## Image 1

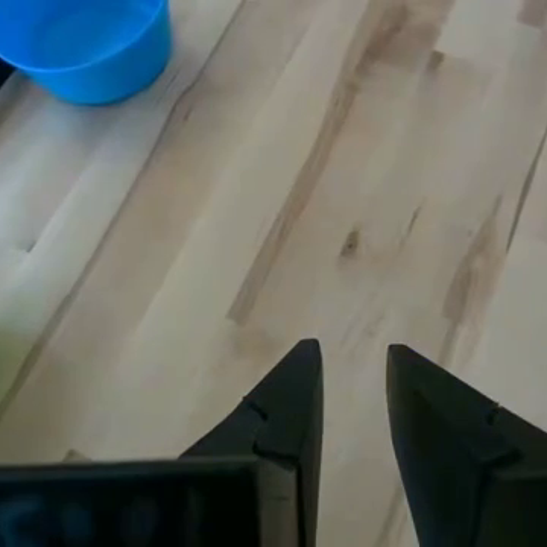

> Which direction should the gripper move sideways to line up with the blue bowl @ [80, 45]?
left
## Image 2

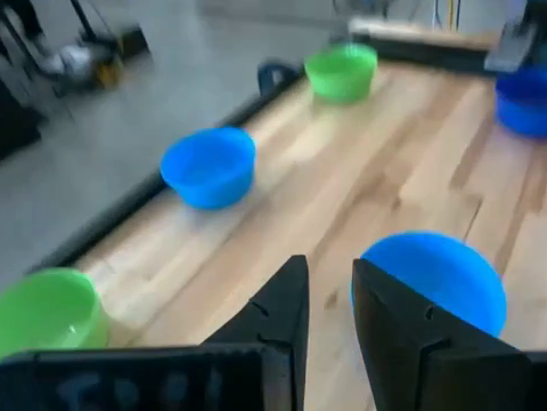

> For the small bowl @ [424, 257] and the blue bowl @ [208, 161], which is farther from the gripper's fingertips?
blue bowl
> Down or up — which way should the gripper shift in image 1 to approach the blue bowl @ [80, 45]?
up
